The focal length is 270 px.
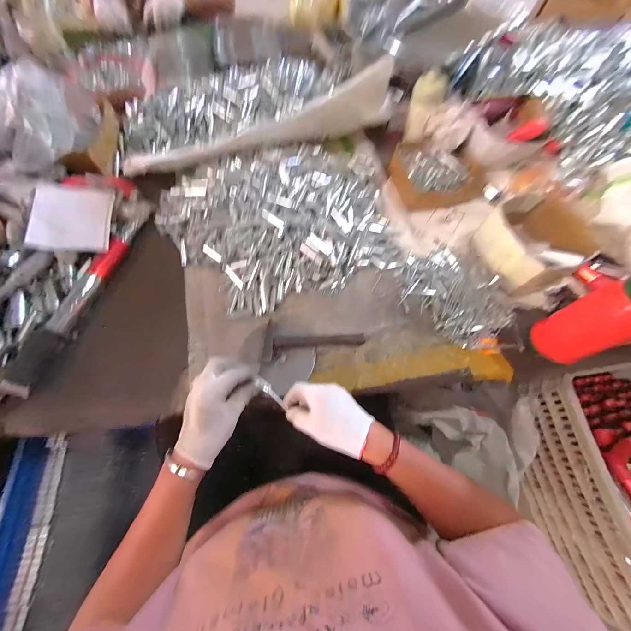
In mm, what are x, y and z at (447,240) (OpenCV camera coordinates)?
(287, -164, 578)

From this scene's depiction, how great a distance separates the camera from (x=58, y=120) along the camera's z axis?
1.734 ft

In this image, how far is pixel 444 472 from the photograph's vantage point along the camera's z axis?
361mm

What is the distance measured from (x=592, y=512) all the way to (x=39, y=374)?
127.2cm

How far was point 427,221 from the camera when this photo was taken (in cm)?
60.3

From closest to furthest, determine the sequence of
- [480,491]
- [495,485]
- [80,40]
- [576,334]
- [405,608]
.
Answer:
[405,608]
[480,491]
[576,334]
[495,485]
[80,40]

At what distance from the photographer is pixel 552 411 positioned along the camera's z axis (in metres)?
0.76

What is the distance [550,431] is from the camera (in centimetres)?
77.9

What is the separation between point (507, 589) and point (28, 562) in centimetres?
78.5

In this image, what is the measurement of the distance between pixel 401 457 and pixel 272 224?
0.44 metres

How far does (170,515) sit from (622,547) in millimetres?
999

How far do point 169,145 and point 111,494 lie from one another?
2.679 ft

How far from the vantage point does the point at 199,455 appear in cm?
34.7

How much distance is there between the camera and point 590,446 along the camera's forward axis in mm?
661

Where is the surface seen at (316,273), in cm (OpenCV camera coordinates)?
(0.1, -8.0, 51.0)

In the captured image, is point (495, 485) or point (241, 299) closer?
point (241, 299)

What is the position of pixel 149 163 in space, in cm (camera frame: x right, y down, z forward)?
(-34.6, -31.6, 55.2)

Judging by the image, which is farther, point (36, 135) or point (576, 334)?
point (36, 135)

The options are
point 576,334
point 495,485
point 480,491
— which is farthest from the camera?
point 495,485

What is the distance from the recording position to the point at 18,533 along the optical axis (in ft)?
1.71

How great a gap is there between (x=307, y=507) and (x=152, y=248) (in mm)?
554

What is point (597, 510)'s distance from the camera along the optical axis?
67.2cm
